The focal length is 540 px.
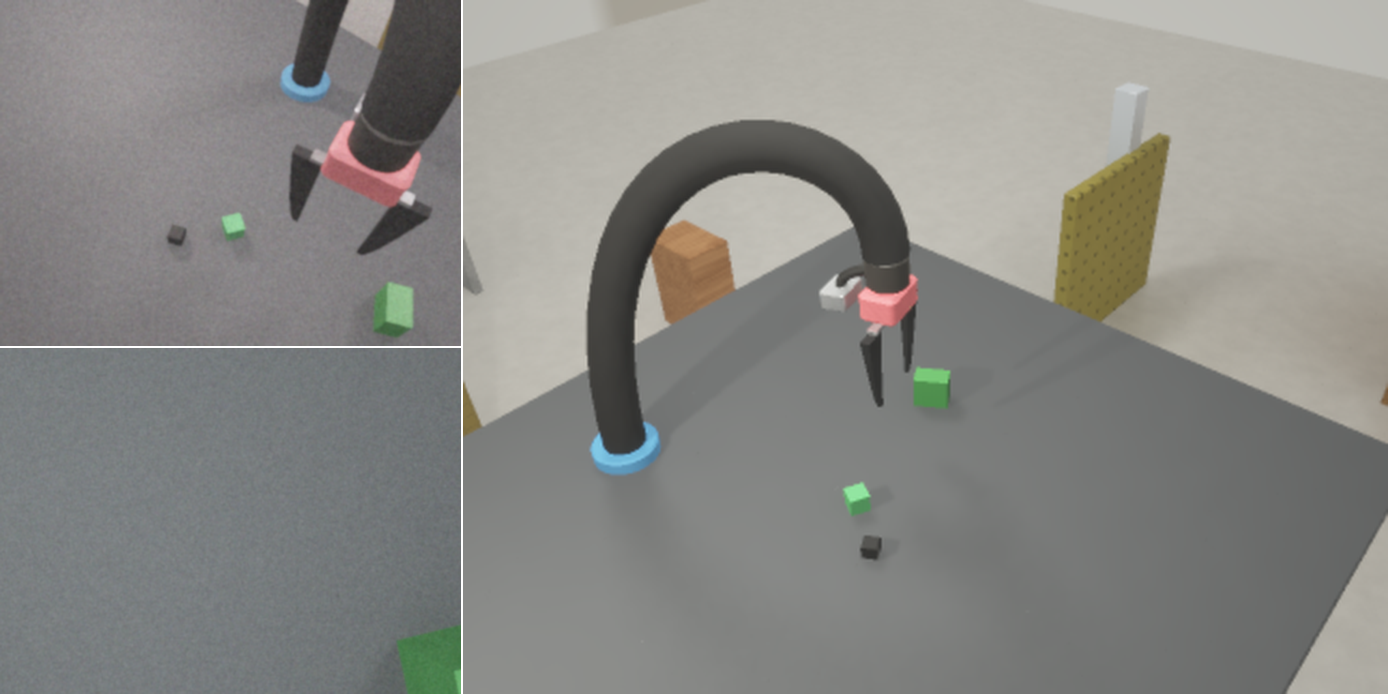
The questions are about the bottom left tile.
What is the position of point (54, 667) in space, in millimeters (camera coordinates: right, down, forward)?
(-75, 62, 221)

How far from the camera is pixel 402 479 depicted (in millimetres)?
238

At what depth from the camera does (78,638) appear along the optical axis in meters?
0.22

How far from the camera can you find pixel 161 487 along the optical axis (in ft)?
0.74

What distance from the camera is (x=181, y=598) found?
228 millimetres

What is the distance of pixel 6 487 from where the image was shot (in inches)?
8.63

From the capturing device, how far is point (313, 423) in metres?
0.23

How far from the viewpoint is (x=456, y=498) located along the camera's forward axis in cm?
24.0

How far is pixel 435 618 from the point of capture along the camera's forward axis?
0.24 meters

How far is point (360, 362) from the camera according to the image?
0.773 ft

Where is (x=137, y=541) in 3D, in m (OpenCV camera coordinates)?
(-0.039, 0.008, 0.225)

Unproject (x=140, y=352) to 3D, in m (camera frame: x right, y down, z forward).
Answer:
(-0.037, -0.068, 0.226)
